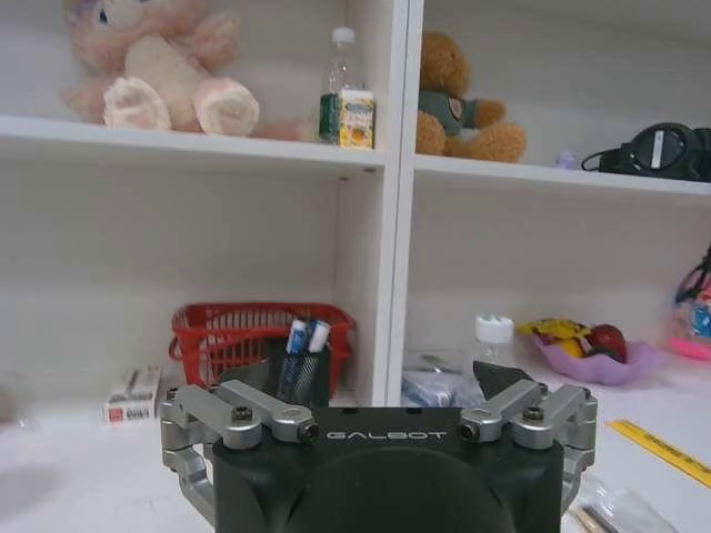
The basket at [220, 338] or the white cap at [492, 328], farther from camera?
The basket.

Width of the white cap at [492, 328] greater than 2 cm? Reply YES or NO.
YES.

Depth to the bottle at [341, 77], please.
59.6 cm.

